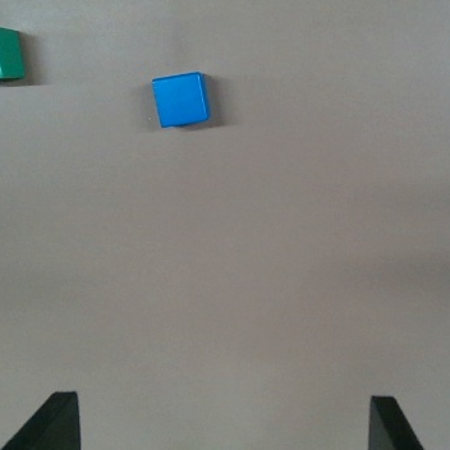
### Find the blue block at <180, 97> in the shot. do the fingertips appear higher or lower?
lower

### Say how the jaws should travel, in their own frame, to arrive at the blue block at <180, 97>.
0.070 meters to the left; 0.151 meters up; 0.363 meters forward

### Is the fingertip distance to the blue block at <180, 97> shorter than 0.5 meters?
yes

